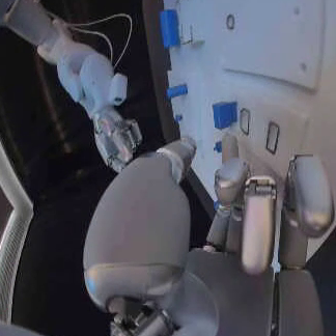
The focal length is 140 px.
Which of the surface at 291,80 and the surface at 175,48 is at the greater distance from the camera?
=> the surface at 175,48
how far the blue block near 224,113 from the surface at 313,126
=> 8.6 centimeters
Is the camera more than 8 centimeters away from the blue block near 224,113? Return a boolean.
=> true
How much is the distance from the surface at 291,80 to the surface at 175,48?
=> 26.1 centimeters
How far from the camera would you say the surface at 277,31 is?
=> 5.9 centimeters
